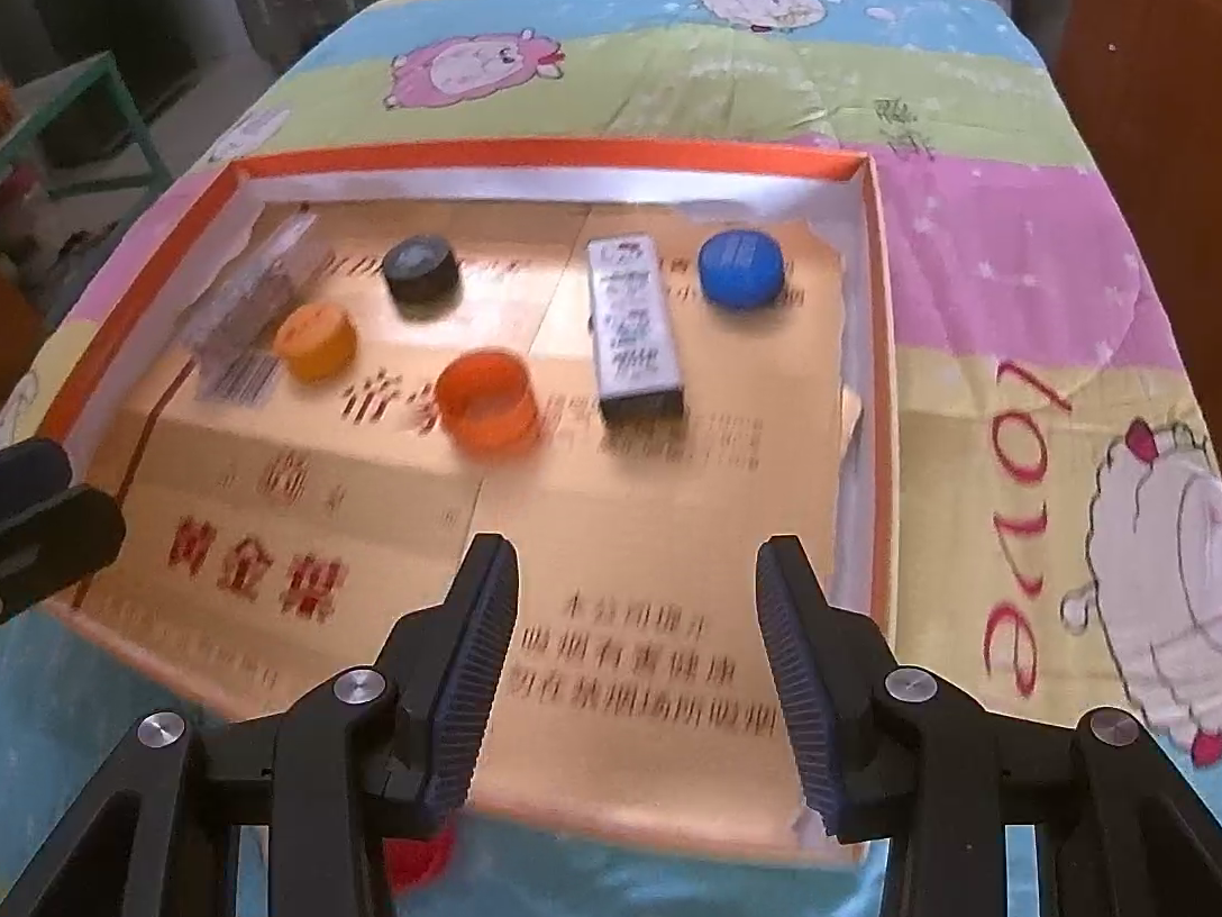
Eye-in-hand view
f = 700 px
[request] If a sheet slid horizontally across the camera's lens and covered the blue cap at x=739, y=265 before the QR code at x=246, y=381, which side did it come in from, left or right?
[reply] right
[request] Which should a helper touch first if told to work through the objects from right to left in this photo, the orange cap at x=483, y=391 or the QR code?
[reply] the orange cap
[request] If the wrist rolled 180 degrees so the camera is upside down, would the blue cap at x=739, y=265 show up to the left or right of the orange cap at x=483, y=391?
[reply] left
